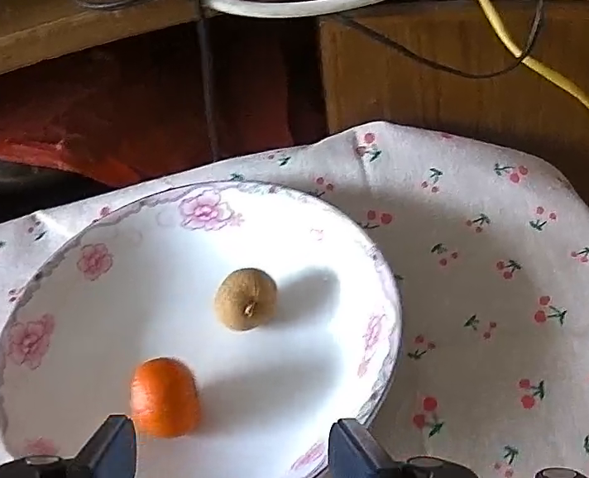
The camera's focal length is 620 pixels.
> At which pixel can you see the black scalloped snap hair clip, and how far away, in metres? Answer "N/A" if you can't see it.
N/A
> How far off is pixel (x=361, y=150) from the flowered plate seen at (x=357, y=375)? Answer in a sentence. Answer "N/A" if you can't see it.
My estimate is 0.133 m.
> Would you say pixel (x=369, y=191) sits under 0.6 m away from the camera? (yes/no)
yes
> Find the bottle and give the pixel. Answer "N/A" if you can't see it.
N/A
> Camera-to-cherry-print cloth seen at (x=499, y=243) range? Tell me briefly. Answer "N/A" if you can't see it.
Depth: 0.299 m.
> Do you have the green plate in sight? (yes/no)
no
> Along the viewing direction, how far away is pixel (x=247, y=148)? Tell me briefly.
0.459 m or so.
